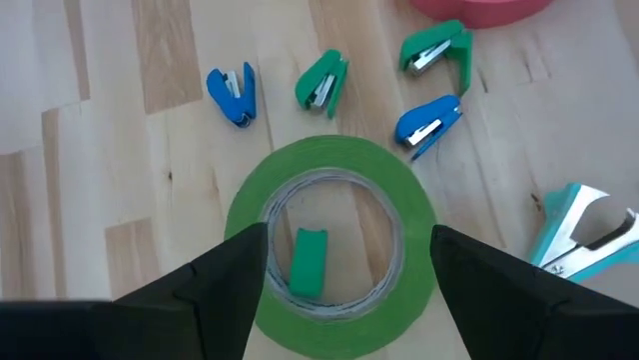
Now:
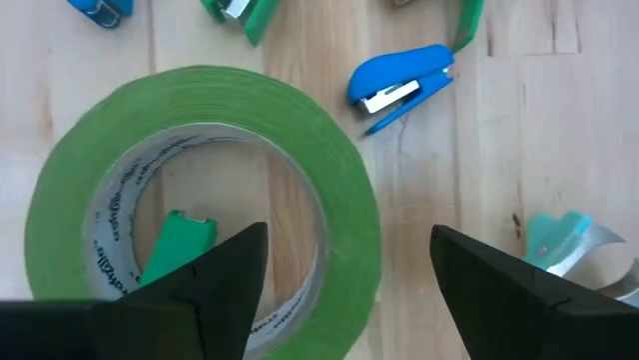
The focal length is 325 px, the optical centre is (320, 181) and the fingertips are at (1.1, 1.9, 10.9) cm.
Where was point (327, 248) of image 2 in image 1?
[403, 233]
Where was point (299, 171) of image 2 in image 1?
[376, 188]
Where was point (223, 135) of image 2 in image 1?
[325, 175]
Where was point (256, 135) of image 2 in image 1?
[346, 171]
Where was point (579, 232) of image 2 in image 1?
[574, 193]
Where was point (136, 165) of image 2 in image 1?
[276, 202]
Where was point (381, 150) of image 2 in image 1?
[425, 168]
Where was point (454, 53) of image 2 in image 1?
[460, 97]
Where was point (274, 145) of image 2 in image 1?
[358, 175]
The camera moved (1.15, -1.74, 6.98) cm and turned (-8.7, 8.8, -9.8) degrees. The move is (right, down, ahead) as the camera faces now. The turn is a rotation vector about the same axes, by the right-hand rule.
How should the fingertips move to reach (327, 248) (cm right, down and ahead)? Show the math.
Same point in image 1: (403, 233)
Lens distortion: small
With the camera's turn undone = (403, 233) rotated by (8.7, -8.8, 9.8) degrees = (345, 191)
Parallax in y = 191 − 248 = -57 px
Pixels from centre = 191 − 181 = 10 px
Depth = (focal length × move down − pixels from centre × move ahead) / parallax = (325 × (-1.74) − 10 × 6.98) / (-57) = (-565.5 − 69.8) / (-57) = -635.3 / (-57) = 11.1 cm
Right of the camera = (x − centre x) × depth / focal length = (327 − 320) × 11.1 / 325 = 0.2 cm
Down from the camera = (y − centre y) × depth / focal length = (248 − 181) × 11.1 / 325 = 2.3 cm
From the fingertips = (right, down, depth) − fingertips = (0.2, 2.3, 11.1) − (1.1, 1.9, 10.9) = (-0.9, 0.4, 0.2) cm
Is that point where the fingertips would close? yes
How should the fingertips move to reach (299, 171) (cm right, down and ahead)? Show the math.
Same point in image 1: (376, 188)
Lens distortion: small
With the camera's turn undone = (376, 188) rotated by (8.7, -8.8, 9.8) degrees = (328, 144)
Parallax in x = 328 − 299 = 29 px
Pixels from centre = 328 − 320 = 8 px
Depth = (focal length × move right − pixels from centre × move ahead) / parallax = (325 × 1.15 − 8 × 6.98) / 29 = (373.75 − 55.84) / 29 = 317.91 / 29 = 11.0 cm
Right of the camera = (x − centre x) × depth / focal length = (299 − 320) × 11.0 / 325 = -0.7 cm
Down from the camera = (y − centre y) × depth / focal length = (171 − 181) × 11.0 / 325 = -0.3 cm
From the fingertips = (right, down, depth) − fingertips = (-0.7, -0.3, 11.0) − (1.1, 1.9, 10.9) = (-1.8, -2.2, 0.1) cm
Is that point where the fingertips would close? no
